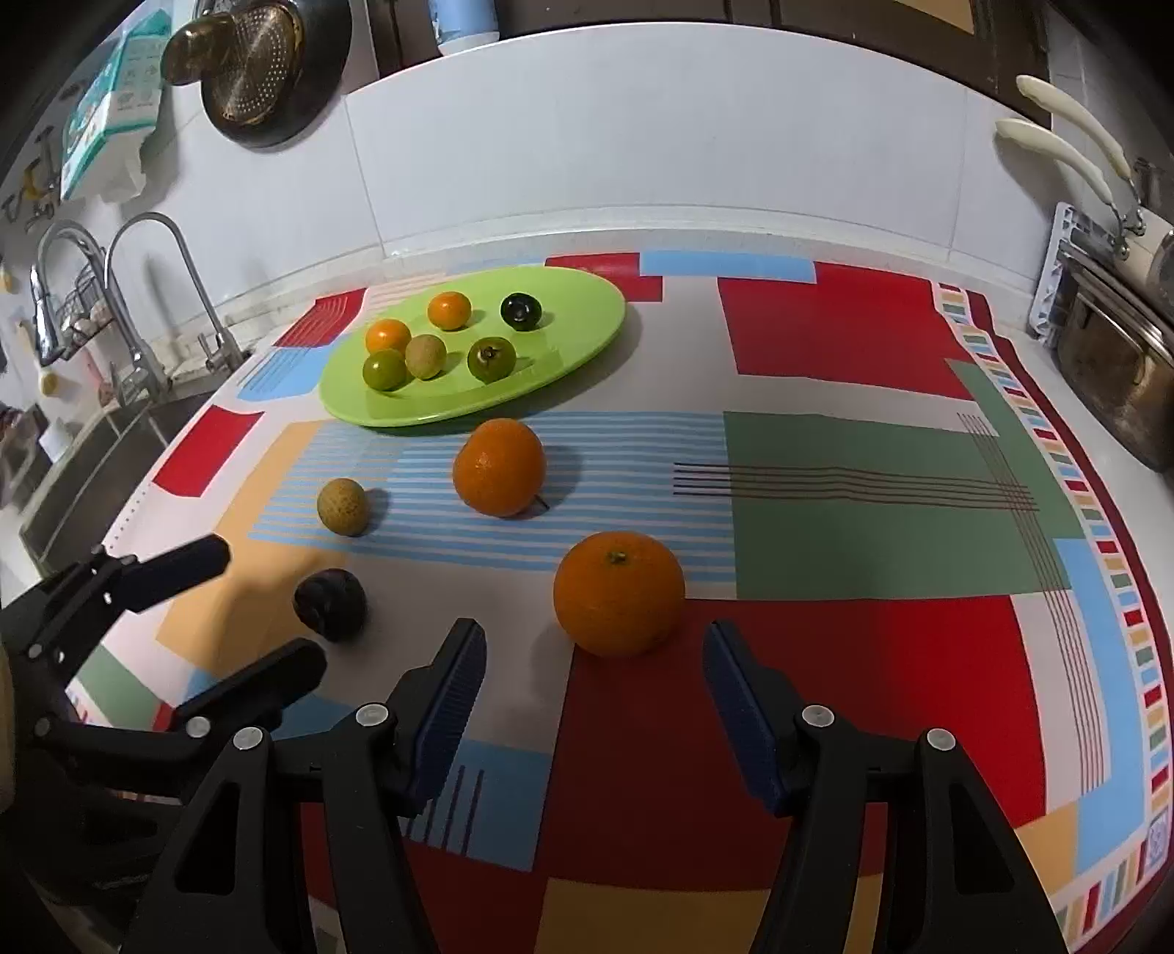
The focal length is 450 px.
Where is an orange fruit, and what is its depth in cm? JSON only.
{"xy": [617, 584], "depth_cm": 12.8}
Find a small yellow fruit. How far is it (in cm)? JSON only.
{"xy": [344, 511], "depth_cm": 18.1}
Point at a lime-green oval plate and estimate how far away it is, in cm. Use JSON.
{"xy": [580, 303], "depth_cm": 29.9}
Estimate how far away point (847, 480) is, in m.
0.185
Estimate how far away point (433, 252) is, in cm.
38.2
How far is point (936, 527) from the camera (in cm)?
16.1
